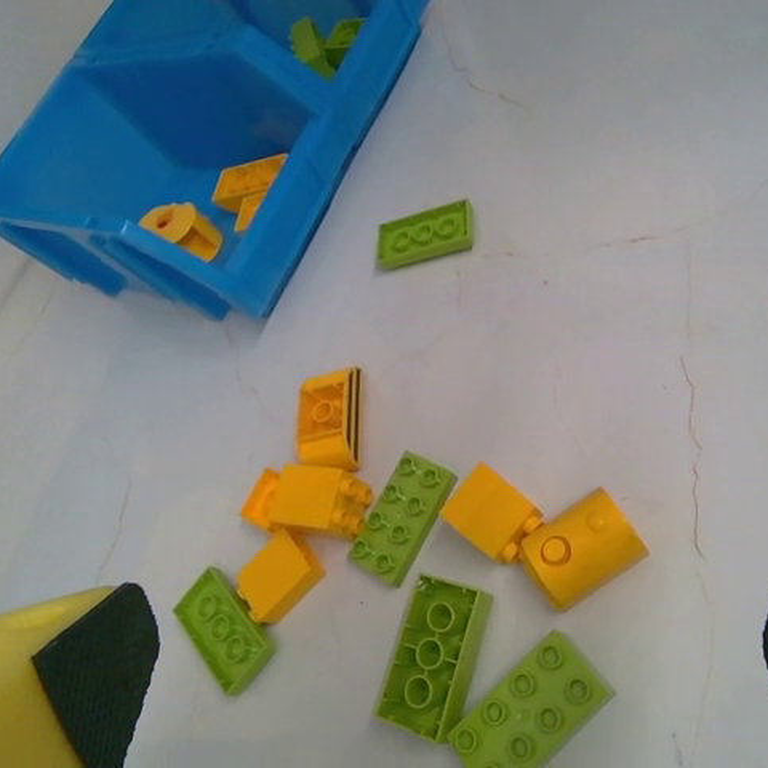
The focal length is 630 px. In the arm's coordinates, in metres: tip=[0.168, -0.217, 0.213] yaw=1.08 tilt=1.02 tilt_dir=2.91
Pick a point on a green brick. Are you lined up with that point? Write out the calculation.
Green brick: pixel (431, 672)
Where the gripper would land if lowered straight down: (651, 691)
Offset right in the picture ≈ -0.089 m
Offset up in the picture ≈ 0.009 m
Picture right, in the arm's axes = (cos(yaw), sin(yaw)) = (cos(1.08), sin(1.08)) = (0.471, 0.882)
Picture up, in the arm's axes = (-sin(yaw), cos(yaw)) = (-0.882, 0.471)
Move = offset right * picture right + offset up * picture up = -0.089 * (0.471, 0.882) + 0.009 * (-0.882, 0.471) = (-0.050, -0.074) m
New position = tip + move = (0.168, -0.217) + (-0.050, -0.074) = (0.118, -0.291) m
Distance to move = sqrt((-0.050)^2 + (-0.074)^2) = 0.089 m
Lined up (within 0.02 m)? 0.089 >= 0.02, so no
